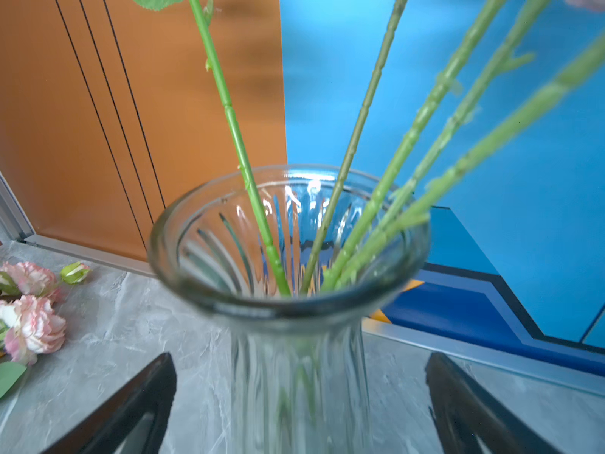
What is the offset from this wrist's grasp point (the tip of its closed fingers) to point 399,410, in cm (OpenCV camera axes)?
(9.1, 11.3, 14.8)

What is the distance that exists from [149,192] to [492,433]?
44.2cm

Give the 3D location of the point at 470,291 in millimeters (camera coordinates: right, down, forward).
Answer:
(195, 69, 299)

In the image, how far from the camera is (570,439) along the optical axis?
22.3 cm

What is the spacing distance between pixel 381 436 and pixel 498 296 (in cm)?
19.2

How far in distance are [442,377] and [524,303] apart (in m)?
0.28

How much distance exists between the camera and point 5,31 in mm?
329

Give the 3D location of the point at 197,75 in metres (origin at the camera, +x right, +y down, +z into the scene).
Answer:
(-0.119, -0.159, 0.282)

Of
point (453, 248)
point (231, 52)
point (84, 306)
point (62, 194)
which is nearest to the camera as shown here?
point (231, 52)

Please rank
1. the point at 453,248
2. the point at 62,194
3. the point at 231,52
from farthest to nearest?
1. the point at 62,194
2. the point at 453,248
3. the point at 231,52

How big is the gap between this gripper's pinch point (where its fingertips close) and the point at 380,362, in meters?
0.23

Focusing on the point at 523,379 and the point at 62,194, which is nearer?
the point at 523,379

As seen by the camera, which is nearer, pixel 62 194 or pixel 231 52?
pixel 231 52

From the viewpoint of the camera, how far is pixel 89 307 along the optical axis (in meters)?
0.35

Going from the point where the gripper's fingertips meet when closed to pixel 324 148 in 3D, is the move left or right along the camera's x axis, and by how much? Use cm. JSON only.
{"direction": "right", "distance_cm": 2.4}

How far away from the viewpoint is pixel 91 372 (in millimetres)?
277

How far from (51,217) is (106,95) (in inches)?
13.10

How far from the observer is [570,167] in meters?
0.22

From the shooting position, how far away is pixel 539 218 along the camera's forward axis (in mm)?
244

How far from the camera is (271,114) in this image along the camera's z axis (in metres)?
0.28

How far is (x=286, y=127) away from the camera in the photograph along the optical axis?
0.28 meters

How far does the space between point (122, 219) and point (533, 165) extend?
56.2cm

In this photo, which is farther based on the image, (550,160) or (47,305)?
(47,305)

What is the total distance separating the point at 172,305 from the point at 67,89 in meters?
0.31

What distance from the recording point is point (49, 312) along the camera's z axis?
28.9cm

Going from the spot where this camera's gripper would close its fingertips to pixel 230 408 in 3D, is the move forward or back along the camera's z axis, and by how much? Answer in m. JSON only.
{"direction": "forward", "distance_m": 0.149}

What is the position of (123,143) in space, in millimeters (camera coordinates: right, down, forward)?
(-256, -112, 359)
